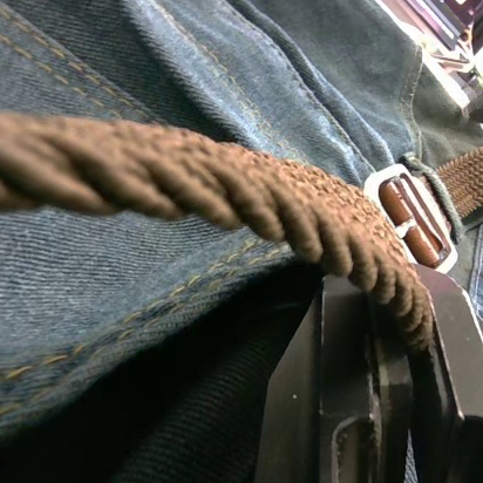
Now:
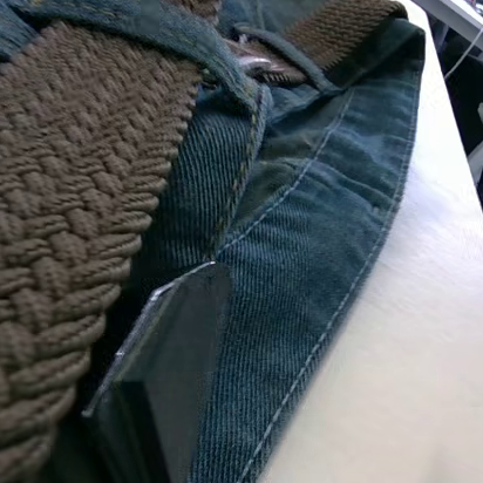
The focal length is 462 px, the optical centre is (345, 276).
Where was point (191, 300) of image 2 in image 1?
on the gripper
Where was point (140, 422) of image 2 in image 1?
on the gripper
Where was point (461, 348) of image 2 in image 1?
out of view
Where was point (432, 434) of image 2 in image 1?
out of view
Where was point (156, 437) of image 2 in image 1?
on the gripper
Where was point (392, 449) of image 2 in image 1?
out of view
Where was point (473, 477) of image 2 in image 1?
out of view
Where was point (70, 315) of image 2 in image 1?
on the gripper
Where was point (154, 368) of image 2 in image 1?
on the gripper
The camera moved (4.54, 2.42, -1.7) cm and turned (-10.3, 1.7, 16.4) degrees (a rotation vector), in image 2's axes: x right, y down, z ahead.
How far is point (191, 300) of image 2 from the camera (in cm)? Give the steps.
Match in image 1: it moves with the camera, so can't triangulate
Depth ≈ 7.4 cm
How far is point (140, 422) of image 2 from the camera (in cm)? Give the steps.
Match in image 1: it moves with the camera, so can't triangulate
Depth ≈ 6.1 cm
